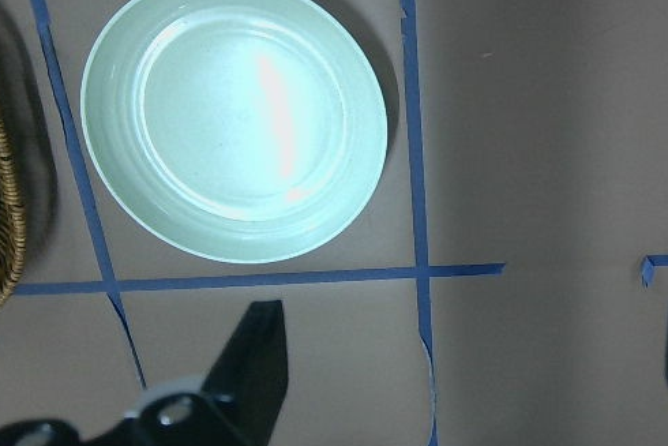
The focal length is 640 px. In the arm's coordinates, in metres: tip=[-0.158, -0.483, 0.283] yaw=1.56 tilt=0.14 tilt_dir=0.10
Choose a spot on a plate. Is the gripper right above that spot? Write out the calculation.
Plate: at (235, 130)
Going straight down, the gripper lands at: (447, 71)
Offset right in the picture ≈ -0.145 m
Offset up in the picture ≈ -0.036 m
Picture right, in the arm's axes = (cos(yaw), sin(yaw)) = (cos(1.56), sin(1.56)) = (0.011, 1.000)
Picture up, in the arm's axes = (-sin(yaw), cos(yaw)) = (-1.000, 0.011)
Move = offset right · picture right + offset up · picture up = -0.145 · (0.011, 1.000) + (-0.036) · (-1.000, 0.011) = (0.034, -0.145) m
New position = tip + move = (-0.158, -0.483) + (0.034, -0.145) = (-0.124, -0.628) m
Length of the move = √(0.034² + (-0.145)²) = 0.149 m
Lined up (within 0.02 m)? 0.149 ≥ 0.02, so no
